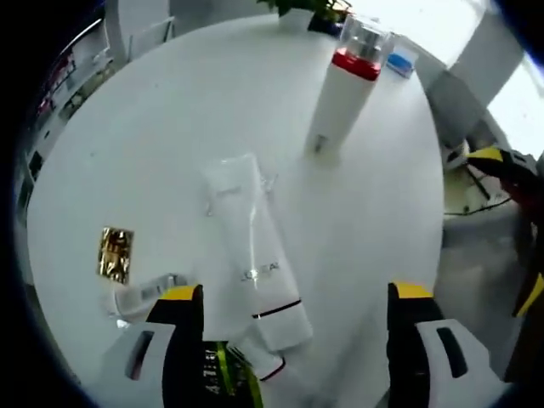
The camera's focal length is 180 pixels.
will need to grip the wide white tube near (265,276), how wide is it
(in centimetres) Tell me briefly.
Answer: The breadth of the wide white tube near (265,276) is about 4.4 centimetres.
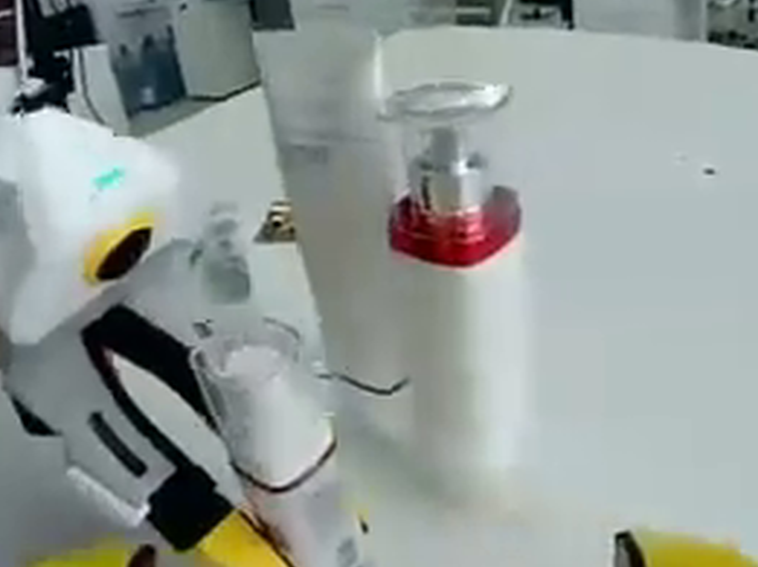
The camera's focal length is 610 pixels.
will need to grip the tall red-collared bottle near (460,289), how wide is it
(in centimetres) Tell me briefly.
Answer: The breadth of the tall red-collared bottle near (460,289) is about 4.6 centimetres.
